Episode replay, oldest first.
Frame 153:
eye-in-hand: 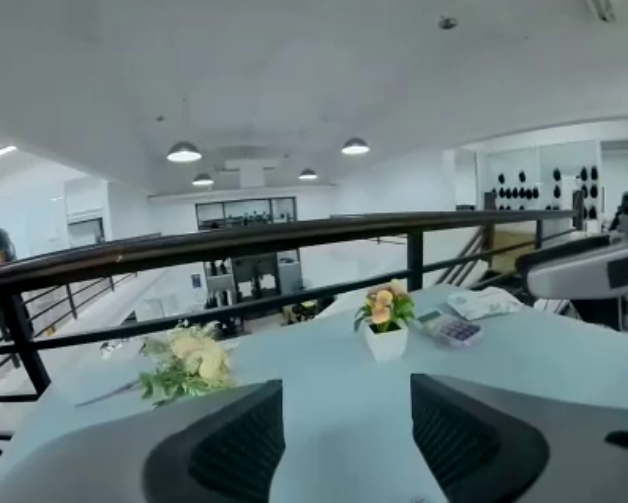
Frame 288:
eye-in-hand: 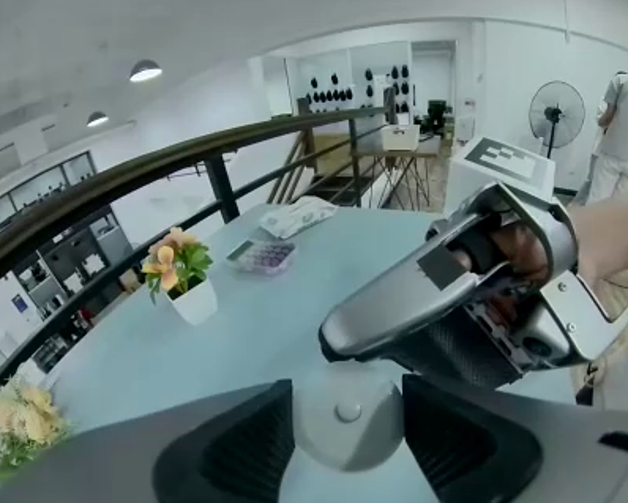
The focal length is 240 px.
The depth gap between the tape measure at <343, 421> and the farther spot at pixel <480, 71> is 82.7 inches.
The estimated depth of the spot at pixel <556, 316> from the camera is 3.2 inches.
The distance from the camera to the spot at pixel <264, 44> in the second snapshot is 121.2 inches.
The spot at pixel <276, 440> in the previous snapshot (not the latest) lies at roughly 3.2 inches from the camera.
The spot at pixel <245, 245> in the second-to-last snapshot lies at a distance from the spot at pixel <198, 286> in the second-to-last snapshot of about 261.2 inches.
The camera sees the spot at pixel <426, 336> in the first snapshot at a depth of 18.6 inches.
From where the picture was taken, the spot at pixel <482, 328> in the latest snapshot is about 4.8 inches away.
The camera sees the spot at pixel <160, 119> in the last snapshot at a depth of 171.6 inches.
